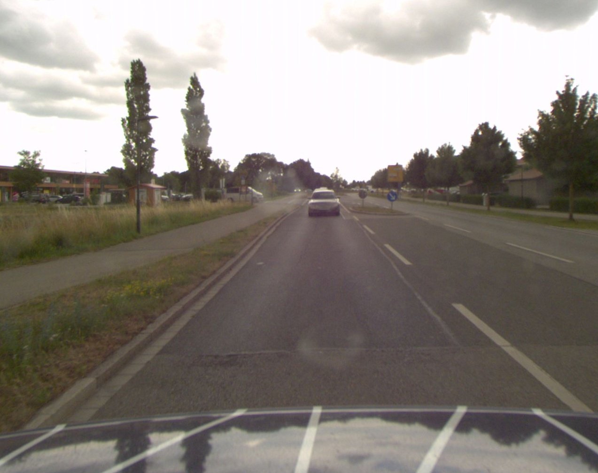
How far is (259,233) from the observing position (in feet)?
48.5

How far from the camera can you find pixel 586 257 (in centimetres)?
973

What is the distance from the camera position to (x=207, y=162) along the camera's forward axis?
168ft

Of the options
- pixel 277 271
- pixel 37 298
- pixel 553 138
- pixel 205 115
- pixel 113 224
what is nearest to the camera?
pixel 37 298

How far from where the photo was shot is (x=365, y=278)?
8065 millimetres

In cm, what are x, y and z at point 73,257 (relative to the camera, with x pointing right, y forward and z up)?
(-569, 1123, -49)

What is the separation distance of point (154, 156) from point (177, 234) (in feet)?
130

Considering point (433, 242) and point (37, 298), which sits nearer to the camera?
point (37, 298)

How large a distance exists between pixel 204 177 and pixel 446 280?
152 feet

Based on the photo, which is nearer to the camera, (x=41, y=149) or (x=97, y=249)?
(x=97, y=249)

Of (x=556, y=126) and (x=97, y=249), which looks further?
(x=556, y=126)

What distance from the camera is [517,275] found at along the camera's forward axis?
25.5 ft

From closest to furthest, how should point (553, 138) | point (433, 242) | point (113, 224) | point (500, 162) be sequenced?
point (433, 242), point (113, 224), point (553, 138), point (500, 162)

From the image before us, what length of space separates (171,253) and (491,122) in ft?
98.4

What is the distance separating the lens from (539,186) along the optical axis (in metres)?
38.6

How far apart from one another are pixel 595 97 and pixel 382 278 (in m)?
20.0

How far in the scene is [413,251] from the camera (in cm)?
1096

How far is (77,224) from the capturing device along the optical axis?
13.0m

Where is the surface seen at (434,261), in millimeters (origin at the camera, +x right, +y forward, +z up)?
(3028, 9494, -524)

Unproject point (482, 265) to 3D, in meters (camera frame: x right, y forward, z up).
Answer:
(3.83, 8.83, -0.59)

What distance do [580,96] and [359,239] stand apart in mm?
15946

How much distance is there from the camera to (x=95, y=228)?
537 inches

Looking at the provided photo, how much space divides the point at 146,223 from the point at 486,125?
1064 inches
